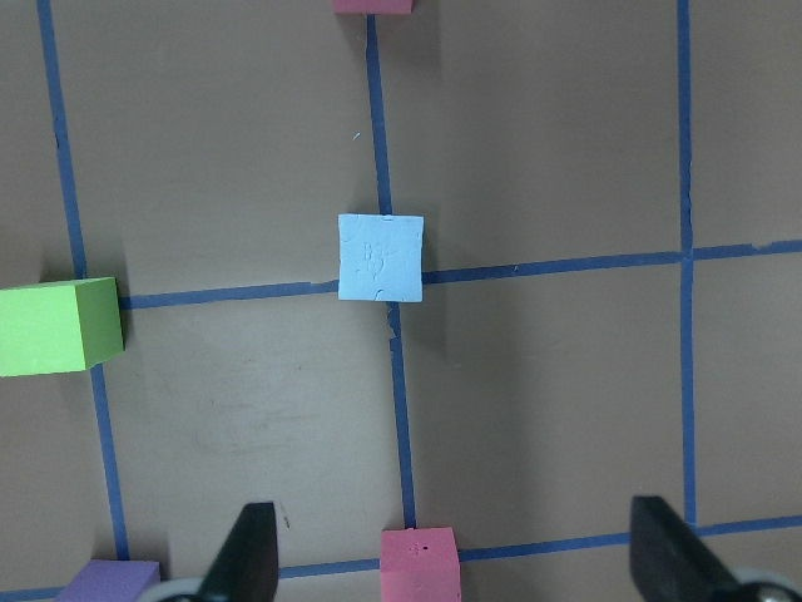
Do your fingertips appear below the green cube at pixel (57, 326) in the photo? Yes.
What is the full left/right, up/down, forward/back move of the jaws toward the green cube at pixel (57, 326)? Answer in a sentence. It needs 26 cm to the left, 1 cm up and 24 cm forward.
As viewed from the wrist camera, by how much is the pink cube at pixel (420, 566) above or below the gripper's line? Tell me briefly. Target offset 17 cm down.
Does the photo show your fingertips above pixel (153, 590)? Yes.
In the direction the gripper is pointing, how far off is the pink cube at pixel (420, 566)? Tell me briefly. Around 26 cm to go.
